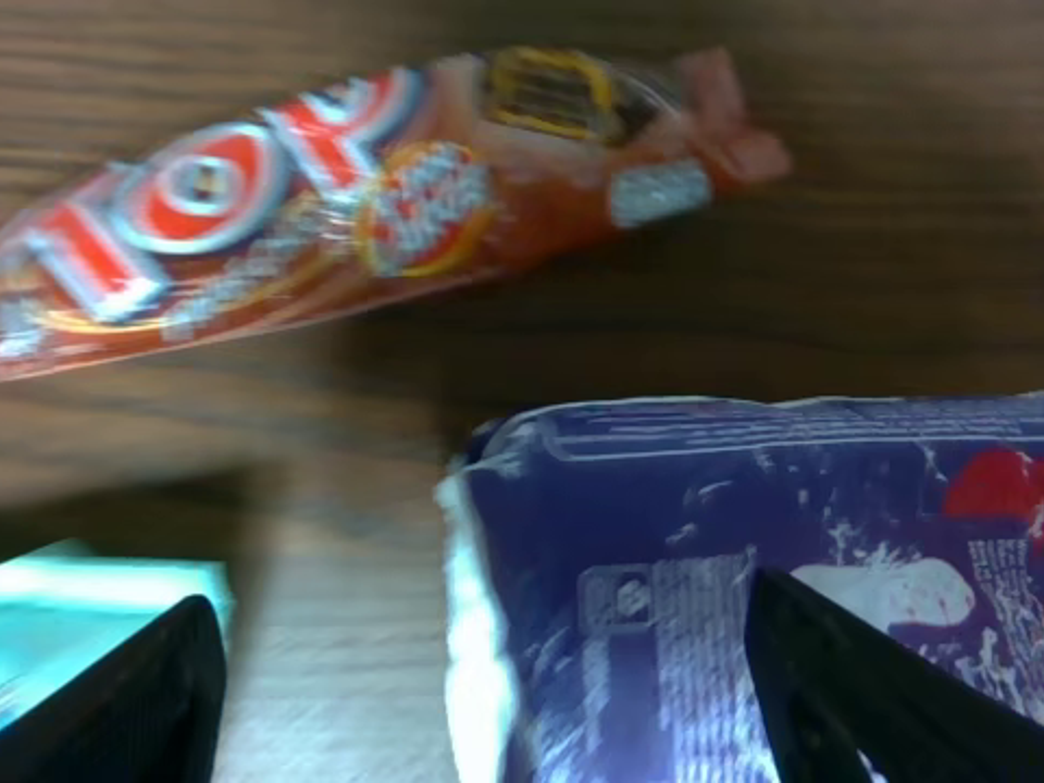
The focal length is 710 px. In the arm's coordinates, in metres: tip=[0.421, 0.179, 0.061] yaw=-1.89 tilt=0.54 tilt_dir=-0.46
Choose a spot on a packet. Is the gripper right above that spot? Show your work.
Packet: at (373, 194)
Where the gripper would land: (441, 568)
Error right in the image: about -0.016 m
Error up in the image: about 0.078 m
Image right, in the arm's axes = (cos(yaw), sin(yaw)) = (cos(-1.89), sin(-1.89)) = (-0.314, -0.949)
Image up, in the arm's axes = (-sin(yaw), cos(yaw)) = (0.949, -0.314)
Move = error right * image right + error up * image up = -0.016 * (-0.314, -0.949) + 0.078 * (0.949, -0.314) = (0.079, -0.009) m
Goal = tip + move = (0.421, 0.179) + (0.079, -0.009) = (0.500, 0.170) m
Distance to move = sqrt(0.079^2 + (-0.009)^2) = 0.080 m
Lined up (within 0.02 m)? 0.080 >= 0.02, so no
